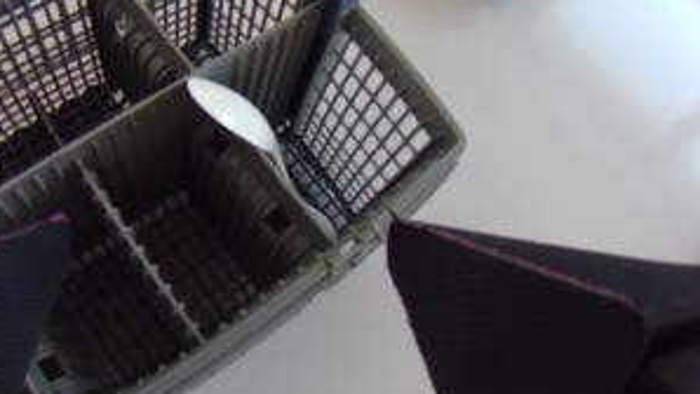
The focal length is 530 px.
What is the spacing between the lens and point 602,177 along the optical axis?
1.157 ft

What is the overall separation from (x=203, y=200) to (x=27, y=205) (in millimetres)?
95

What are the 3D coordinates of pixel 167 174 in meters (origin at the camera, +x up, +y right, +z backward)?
(0.009, -0.078, -0.220)

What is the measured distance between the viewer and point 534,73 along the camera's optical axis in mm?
363

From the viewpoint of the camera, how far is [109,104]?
244mm

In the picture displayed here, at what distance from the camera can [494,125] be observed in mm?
338

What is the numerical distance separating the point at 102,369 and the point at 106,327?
21 millimetres

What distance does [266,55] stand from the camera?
0.605ft

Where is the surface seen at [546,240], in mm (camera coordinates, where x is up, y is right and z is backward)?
(-31, 125, -323)

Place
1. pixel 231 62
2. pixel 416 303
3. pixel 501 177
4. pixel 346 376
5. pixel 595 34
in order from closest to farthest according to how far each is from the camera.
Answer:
pixel 416 303
pixel 231 62
pixel 346 376
pixel 501 177
pixel 595 34

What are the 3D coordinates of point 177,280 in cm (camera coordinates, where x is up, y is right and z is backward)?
(-4.2, -8.2, -24.9)

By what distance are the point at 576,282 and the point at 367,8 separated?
31.0 centimetres

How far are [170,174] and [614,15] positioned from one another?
40.1 centimetres

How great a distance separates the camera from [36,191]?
5.83 inches

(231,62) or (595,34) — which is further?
(595,34)

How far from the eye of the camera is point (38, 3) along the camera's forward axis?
168 millimetres

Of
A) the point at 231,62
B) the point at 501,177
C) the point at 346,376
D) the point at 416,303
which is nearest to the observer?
the point at 416,303

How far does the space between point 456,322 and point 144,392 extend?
0.289 ft

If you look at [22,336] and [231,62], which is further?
[231,62]

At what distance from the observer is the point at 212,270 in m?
0.26

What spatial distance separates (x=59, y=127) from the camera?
0.23m

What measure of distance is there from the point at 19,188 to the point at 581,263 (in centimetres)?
14.8
